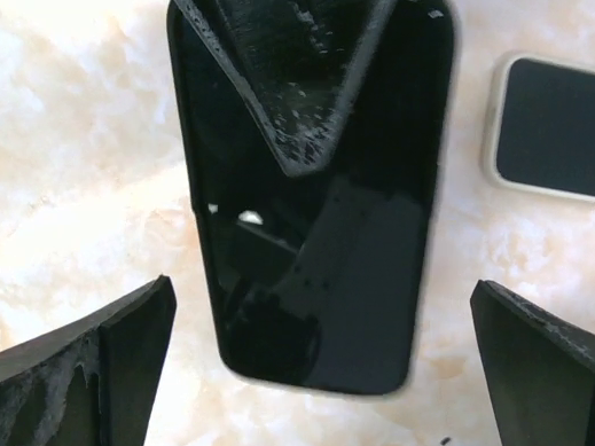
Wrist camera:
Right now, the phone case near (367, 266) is 0.018 m from the gripper tips.
